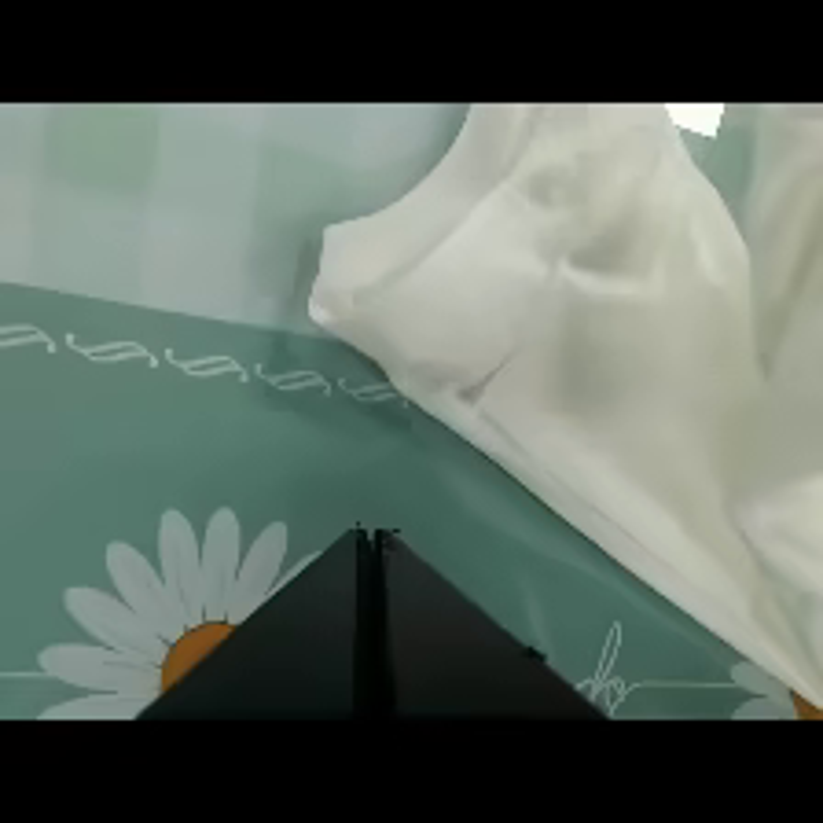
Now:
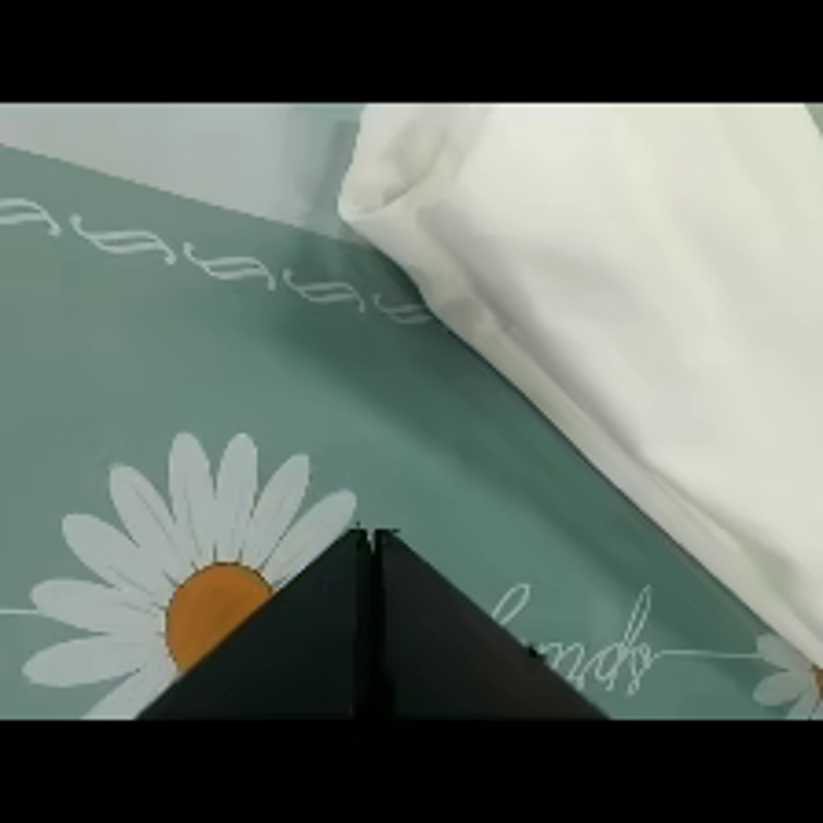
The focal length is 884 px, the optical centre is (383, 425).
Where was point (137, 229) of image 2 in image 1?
[123, 340]
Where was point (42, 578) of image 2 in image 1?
[47, 644]
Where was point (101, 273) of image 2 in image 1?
[93, 380]
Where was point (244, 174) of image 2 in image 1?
[215, 284]
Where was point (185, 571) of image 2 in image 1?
[177, 632]
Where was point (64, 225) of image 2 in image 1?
[59, 343]
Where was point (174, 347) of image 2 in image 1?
[160, 438]
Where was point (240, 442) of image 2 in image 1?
[223, 515]
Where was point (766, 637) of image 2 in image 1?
[740, 666]
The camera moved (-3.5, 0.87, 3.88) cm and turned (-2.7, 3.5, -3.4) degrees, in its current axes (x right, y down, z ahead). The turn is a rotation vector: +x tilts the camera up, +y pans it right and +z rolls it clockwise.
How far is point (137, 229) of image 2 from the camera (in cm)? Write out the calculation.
In image 1: (123, 340)
Lens distortion: small
Without the rotation = (123, 340) rotated by (2.7, -3.5, 3.4) degrees = (68, 278)
Shift in x = 68 − 137 = -69 px
Pixels from centre = 68 − 383 = -315 px
Depth = (focal length × move right − pixels from centre × move ahead) ÷ shift = (884 × (-3.5) − (-315) × 3.88) ÷ (-69) = (-3094 − (-1222.2)) ÷ (-69) = -1871.8 ÷ (-69) = 27.1 cm
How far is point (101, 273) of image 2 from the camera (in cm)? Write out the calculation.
In image 1: (93, 380)
Lens distortion: small
Without the rotation = (93, 380) rotated by (2.7, -3.5, 3.4) degrees = (35, 317)
Shift in x = 35 − 101 = -66 px
Pixels from centre = 35 − 383 = -348 px
Depth = (focal length × move right − pixels from centre × move ahead) ÷ shift = (884 × (-3.5) − (-348) × 3.88) ÷ (-66) = (-3094 − (-1350.24)) ÷ (-66) = -1743.76 ÷ (-66) = 26.4 cm
